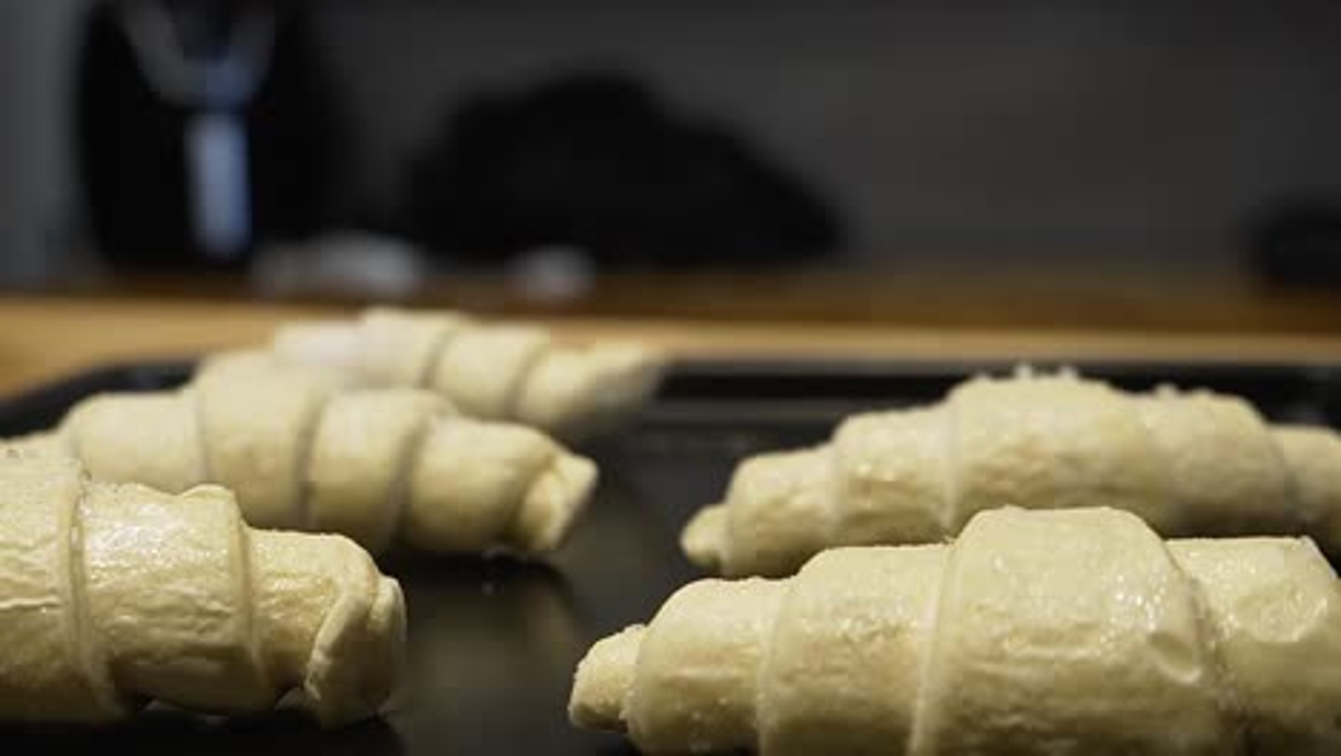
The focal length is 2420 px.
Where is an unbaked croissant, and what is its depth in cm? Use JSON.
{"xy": [339, 459], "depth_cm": 53.0}
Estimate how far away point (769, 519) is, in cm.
51.7
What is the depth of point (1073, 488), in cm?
51.0
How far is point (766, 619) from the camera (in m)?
0.453
